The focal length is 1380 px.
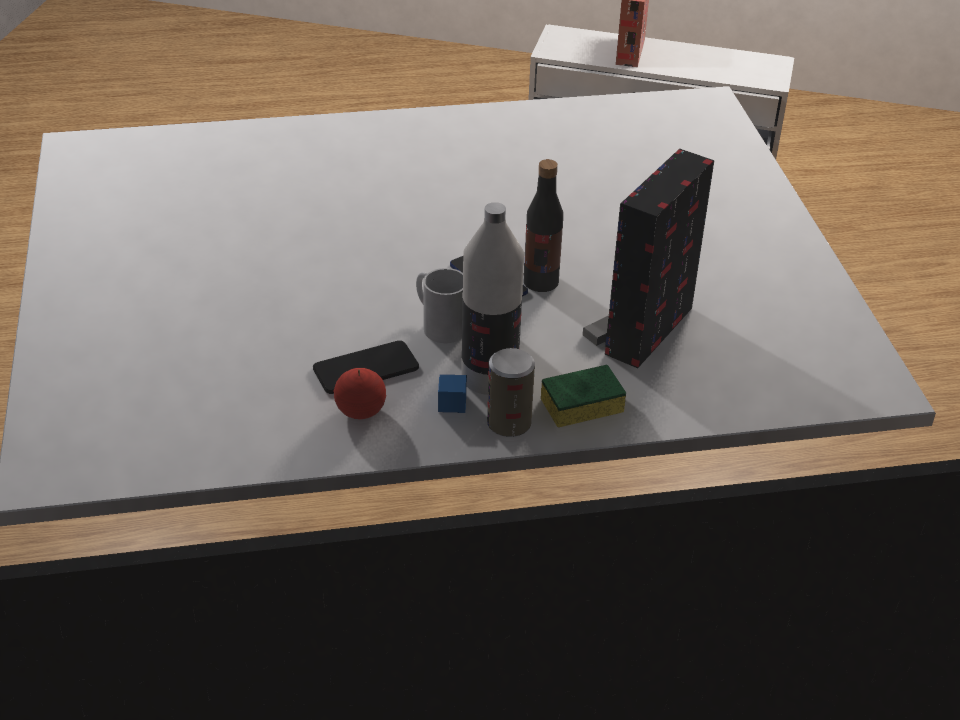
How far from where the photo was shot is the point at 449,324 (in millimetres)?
2170

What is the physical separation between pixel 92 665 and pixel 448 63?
3485 millimetres

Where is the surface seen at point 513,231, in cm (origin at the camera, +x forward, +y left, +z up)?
(243.7, -5.9, 22.7)

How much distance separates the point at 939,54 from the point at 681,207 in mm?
2833

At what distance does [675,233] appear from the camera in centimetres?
206.7

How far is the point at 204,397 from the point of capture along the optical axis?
2083mm

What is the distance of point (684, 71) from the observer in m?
3.654

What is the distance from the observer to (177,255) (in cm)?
236.1

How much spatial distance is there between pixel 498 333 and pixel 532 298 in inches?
10.93

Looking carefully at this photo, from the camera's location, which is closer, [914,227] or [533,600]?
[533,600]

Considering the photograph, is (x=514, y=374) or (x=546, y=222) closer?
(x=514, y=374)

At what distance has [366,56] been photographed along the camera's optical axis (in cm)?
481.1

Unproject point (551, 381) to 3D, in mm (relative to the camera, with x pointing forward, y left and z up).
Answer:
(2066, -107, -32)

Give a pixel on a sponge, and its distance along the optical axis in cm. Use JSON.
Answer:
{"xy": [583, 395], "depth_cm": 204.4}

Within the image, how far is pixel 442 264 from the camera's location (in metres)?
2.357

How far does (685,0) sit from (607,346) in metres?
2.742

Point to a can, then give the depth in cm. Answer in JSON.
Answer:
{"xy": [510, 392], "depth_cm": 196.8}

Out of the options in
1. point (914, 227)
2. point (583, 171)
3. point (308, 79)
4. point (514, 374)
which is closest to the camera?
point (514, 374)

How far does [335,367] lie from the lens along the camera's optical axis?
83.85 inches
